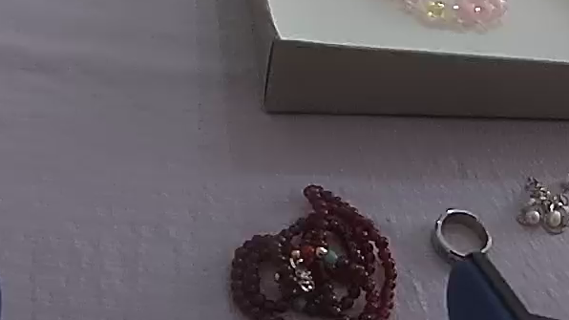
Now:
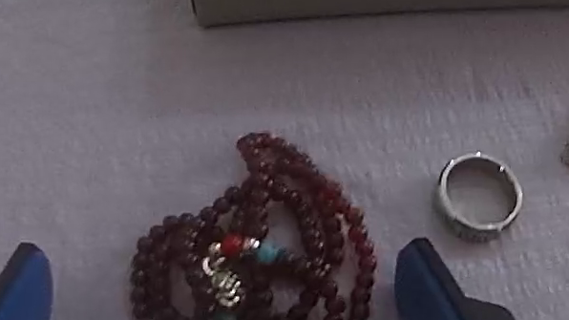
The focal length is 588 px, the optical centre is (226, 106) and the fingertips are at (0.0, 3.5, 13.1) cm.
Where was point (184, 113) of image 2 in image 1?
[258, 170]
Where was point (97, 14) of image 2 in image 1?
[185, 94]
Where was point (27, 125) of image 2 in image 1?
[138, 167]
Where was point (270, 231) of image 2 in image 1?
[327, 248]
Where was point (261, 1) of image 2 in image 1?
[313, 98]
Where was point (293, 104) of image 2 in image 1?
[335, 170]
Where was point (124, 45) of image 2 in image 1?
[208, 119]
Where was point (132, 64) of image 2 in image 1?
[216, 133]
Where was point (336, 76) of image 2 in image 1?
[364, 155]
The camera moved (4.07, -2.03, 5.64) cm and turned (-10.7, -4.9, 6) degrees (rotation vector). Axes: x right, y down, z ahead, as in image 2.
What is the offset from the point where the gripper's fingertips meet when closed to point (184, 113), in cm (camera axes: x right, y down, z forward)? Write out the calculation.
Match in image 1: (258, 170)
Lens distortion: small
Corrected for the turn = (258, 170) rotated by (10.7, 4.9, -6) degrees = (310, 54)
Shift in x = 310 − 184 = 126 px
Pixels from centre = 310 − 226 = 84 px
Depth = (focal length × move right − pixels from centre × move ahead) / shift = (588 × 4.07 − 84 × 5.64) / 126 = (2393.16 − 473.76) / 126 = 1919.4 / 126 = 15.2 cm
Right of the camera = (x − centre x) × depth / focal length = (184 − 226) × 15.2 / 588 = -1.1 cm
Down from the camera = (y − centre y) × depth / focal length = (113 − 106) × 15.2 / 588 = 0.2 cm
From the fingertips = (right, down, depth) − fingertips = (-1.1, 0.2, 15.2) − (0.0, 3.5, 13.1) = (-1.1, -3.3, 2.1) cm
Between the fingers? no
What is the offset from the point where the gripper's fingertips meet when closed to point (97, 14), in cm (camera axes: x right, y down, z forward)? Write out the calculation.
Match in image 1: (185, 94)
Lens distortion: small
Corrected for the turn = (185, 94) rotated by (10.7, 4.9, -6) degrees = (228, -15)
Shift in x = 228 − 97 = 131 px
Pixels from centre = 228 − 226 = 2 px
Depth = (focal length × move right − pixels from centre × move ahead) / shift = (588 × 4.07 − 2 × 5.64) / 131 = (2393.16 − 11.28) / 131 = 2381.88 / 131 = 18.2 cm
Right of the camera = (x − centre x) × depth / focal length = (97 − 226) × 18.2 / 588 = -4.0 cm
Down from the camera = (y − centre y) × depth / focal length = (14 − 106) × 18.2 / 588 = -2.8 cm
From the fingertips = (right, down, depth) − fingertips = (-4.0, -2.8, 18.2) − (0.0, 3.5, 13.1) = (-4.0, -6.3, 5.1) cm
Between the fingers? no
